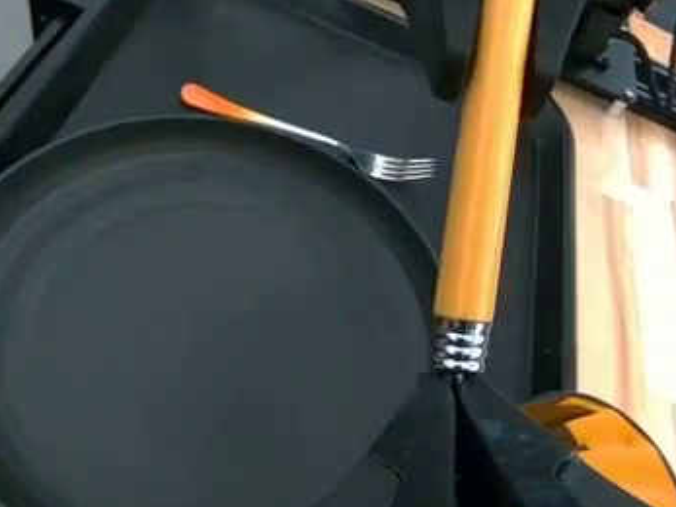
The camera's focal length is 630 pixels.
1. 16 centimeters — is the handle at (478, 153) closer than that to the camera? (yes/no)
yes
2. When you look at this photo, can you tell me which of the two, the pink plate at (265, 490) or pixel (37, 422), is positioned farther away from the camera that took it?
can't see any pink plate
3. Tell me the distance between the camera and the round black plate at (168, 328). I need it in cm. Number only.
32.3
